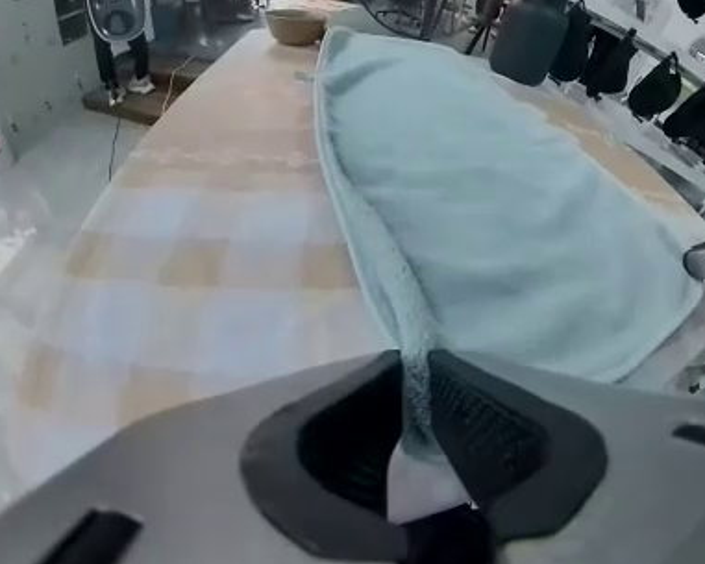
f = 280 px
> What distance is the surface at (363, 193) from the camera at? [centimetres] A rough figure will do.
18
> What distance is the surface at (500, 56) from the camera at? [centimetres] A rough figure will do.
40
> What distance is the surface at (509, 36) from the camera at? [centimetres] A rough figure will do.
35
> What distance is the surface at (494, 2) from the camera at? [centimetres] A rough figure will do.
31
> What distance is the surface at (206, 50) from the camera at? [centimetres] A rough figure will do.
163
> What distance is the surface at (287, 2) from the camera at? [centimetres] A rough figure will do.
300
